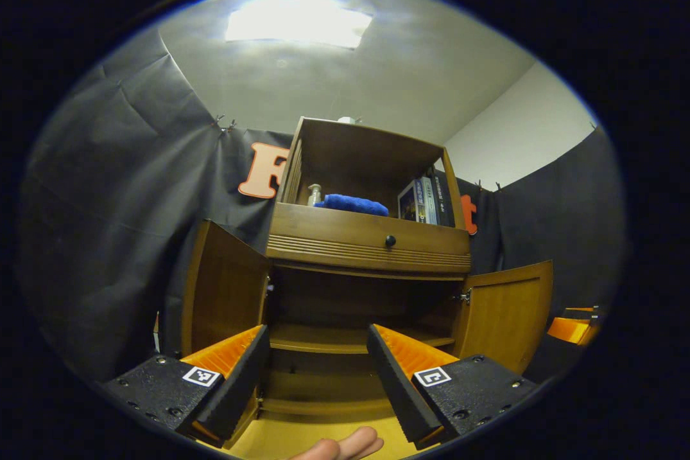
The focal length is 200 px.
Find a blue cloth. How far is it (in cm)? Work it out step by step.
Location: (338, 202)
Edges: (324, 200), (387, 208)
Apparent span = sqrt((387 - 324)^2 + (208 - 200)^2) = 64 px
True span ≈ 17.1 cm
Distance = focal length * true span / apparent span = 200 * 17.1 / 64 = 53.4 cm
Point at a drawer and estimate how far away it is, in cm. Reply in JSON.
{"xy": [318, 236], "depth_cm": 45.6}
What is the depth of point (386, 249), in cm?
45.8
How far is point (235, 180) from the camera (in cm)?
85.0
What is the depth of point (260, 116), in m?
1.751
